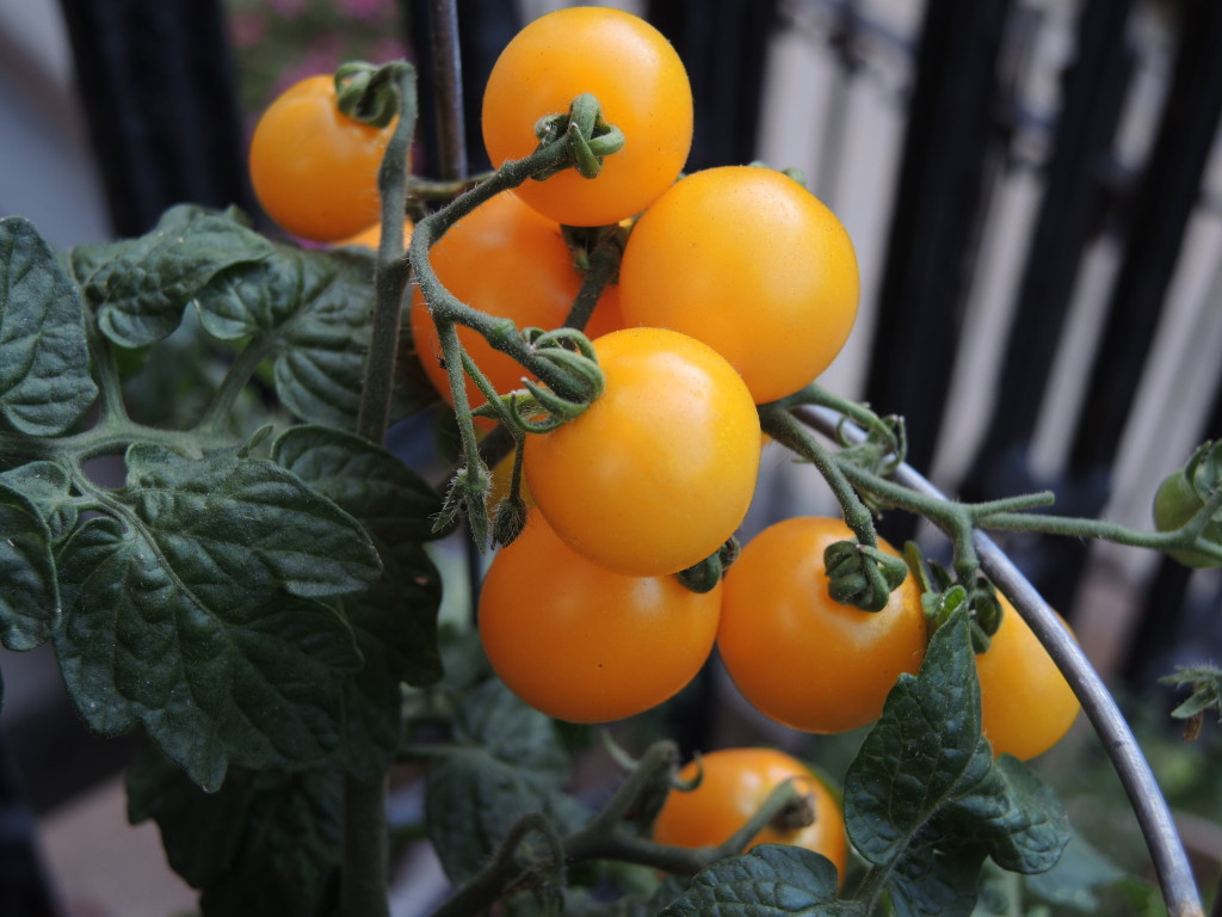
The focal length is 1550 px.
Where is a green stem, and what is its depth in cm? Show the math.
Location: (390, 272)
Endpoints: (371, 442), (408, 63)
Span in pixels = sqrt((408 - 371)^2 + (442 - 63)^2) = 381 px
True span ≈ 4.9 cm
Distance = focal length * true span / span in pixels = 1550 * 4.9 / 381 = 19.9 cm
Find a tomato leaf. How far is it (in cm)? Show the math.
Location: (392, 597)
Endpoints: (359, 438), (389, 765)
Span in pixels = sqrt((389 - 359)^2 + (765 - 438)^2) = 328 px
True span ≈ 4.5 cm
Distance = focal length * true span / span in pixels = 1550 * 4.5 / 328 = 21.3 cm
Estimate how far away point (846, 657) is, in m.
0.196
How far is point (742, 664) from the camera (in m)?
0.205
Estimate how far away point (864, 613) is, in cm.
19.6
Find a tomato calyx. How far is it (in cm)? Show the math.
Location: (557, 376)
Endpoints: (475, 416), (594, 354)
Span in pixels = sqrt((594 - 475)^2 + (416 - 354)^2) = 134 px
True span ≈ 1.5 cm
Distance = focal length * true span / span in pixels = 1550 * 1.5 / 134 = 17.4 cm
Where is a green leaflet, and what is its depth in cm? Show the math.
Location: (211, 613)
Endpoints: (183, 459), (246, 764)
Span in pixels = sqrt((246 - 183)^2 + (764 - 459)^2) = 311 px
True span ≈ 3.8 cm
Distance = focal length * true span / span in pixels = 1550 * 3.8 / 311 = 18.9 cm
